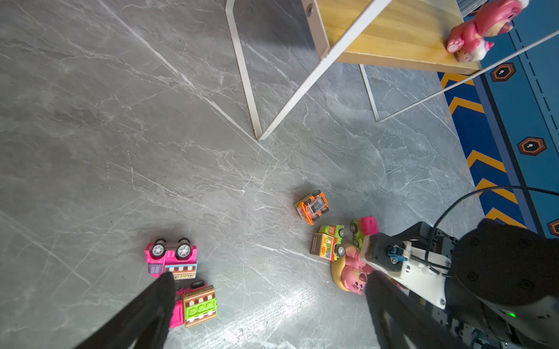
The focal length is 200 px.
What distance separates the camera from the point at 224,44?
0.294m

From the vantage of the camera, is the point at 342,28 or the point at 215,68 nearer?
the point at 342,28

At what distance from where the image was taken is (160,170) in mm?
224

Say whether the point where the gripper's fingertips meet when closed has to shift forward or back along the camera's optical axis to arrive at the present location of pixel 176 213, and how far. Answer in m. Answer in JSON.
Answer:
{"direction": "forward", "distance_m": 0.129}

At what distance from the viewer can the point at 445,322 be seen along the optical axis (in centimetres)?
21.9

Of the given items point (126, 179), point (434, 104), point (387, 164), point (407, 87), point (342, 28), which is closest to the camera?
point (342, 28)

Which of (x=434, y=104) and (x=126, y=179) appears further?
(x=434, y=104)

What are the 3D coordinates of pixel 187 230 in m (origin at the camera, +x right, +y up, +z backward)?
(-0.097, -0.064, -0.224)

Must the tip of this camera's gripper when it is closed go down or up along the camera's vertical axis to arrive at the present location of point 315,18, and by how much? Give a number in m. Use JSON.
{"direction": "up", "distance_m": 0.157}

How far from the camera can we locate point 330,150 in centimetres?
34.3

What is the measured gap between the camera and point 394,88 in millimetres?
474

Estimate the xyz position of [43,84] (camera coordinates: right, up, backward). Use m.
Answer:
(-0.229, 0.081, -0.195)

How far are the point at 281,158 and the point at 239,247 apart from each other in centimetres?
13.2

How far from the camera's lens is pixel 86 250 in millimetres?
185

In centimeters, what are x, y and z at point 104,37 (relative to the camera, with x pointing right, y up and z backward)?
(-19.5, 14.5, -22.7)

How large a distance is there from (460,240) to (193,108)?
0.310 metres

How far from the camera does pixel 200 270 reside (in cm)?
22.1

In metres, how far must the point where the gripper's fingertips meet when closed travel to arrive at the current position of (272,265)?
0.176

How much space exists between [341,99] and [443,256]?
28.1 cm

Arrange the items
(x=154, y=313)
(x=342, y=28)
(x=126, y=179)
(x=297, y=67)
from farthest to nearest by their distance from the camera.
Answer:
(x=297, y=67), (x=126, y=179), (x=342, y=28), (x=154, y=313)

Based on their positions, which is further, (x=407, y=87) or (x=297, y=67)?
(x=407, y=87)

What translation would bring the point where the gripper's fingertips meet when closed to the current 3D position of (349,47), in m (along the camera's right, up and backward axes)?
(0.061, 0.141, -0.058)

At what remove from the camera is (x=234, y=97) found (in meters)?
0.284

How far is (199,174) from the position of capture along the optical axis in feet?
0.793

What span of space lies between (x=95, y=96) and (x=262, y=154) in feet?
0.650

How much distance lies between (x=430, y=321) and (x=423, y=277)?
0.212 metres
